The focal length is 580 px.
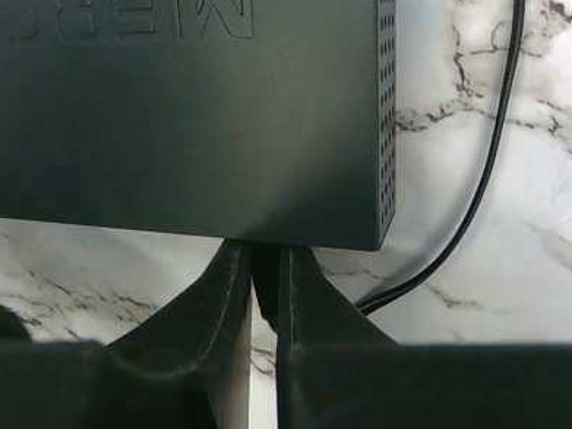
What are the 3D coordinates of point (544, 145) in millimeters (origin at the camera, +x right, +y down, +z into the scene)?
(57, -15, 124)

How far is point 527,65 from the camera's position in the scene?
0.12 metres

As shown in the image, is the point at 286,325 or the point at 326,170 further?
the point at 326,170

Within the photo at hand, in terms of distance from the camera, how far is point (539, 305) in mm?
138

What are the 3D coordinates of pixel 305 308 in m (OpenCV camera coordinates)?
(0.003, 0.015, 0.094)

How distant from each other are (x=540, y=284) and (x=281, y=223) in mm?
64

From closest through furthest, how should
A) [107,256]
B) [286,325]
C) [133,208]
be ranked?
[286,325]
[133,208]
[107,256]

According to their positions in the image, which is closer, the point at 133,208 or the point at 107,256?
the point at 133,208

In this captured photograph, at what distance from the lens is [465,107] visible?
0.413 feet

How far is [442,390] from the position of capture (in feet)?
0.11

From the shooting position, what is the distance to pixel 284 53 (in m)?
0.10

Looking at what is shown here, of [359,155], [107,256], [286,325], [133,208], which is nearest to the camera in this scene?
[286,325]

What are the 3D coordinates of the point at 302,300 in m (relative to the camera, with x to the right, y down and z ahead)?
(0.003, 0.014, 0.097)

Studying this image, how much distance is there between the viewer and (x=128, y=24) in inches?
4.40

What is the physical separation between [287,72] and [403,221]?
0.173 ft

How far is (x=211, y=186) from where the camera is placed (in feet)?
0.40

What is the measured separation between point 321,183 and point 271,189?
1.1 cm

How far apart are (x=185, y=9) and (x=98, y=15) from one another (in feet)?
0.06

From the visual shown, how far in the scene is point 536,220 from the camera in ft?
0.43

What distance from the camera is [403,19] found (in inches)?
4.85

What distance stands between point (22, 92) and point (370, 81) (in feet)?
0.26

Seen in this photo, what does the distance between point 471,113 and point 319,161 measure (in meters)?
0.04

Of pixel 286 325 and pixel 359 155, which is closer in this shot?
pixel 286 325
